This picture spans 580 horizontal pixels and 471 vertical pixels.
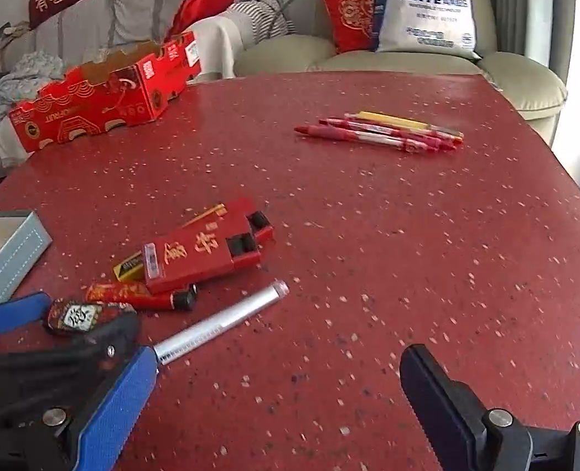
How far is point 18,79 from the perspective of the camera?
4.459 feet

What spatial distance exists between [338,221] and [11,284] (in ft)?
0.867

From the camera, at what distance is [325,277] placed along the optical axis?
195 millimetres

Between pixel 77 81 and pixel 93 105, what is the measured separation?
0.916 feet

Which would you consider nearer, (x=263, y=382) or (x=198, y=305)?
(x=263, y=382)

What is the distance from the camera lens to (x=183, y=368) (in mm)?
159

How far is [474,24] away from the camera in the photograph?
0.824 metres

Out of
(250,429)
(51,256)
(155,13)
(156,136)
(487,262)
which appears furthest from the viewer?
(155,13)

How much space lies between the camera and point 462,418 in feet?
0.219

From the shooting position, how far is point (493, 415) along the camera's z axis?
65 millimetres

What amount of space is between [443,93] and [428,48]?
62.0 centimetres

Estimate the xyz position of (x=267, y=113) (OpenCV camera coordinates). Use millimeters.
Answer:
(-27, -147, 392)

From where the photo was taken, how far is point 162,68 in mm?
445

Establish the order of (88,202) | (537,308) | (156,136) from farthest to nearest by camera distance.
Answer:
(156,136) > (88,202) > (537,308)

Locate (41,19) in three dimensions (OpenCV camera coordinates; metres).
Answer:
(-1.648, -1.503, 1.499)

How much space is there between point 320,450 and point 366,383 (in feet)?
0.125

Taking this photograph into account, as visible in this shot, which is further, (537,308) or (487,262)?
(487,262)

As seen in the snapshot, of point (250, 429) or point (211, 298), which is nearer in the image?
point (250, 429)

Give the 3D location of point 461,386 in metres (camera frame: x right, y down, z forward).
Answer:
(0.048, 0.041, 0.080)

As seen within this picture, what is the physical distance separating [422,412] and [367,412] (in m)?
0.053

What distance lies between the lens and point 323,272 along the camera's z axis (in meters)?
0.198

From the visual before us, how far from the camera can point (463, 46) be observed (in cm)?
83.7

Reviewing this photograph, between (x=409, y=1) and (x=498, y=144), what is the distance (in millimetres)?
791
